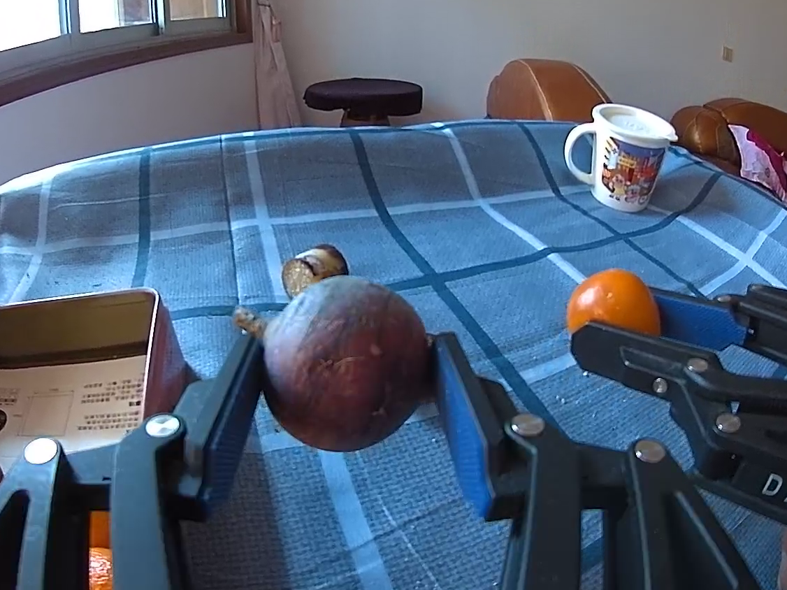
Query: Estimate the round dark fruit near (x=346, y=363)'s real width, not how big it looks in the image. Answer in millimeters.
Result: 43mm
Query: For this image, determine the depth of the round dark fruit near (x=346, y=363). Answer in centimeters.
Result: 9.8cm
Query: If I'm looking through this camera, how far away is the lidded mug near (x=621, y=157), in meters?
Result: 0.368m
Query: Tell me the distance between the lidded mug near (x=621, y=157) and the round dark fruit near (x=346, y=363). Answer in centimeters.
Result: 40.5cm
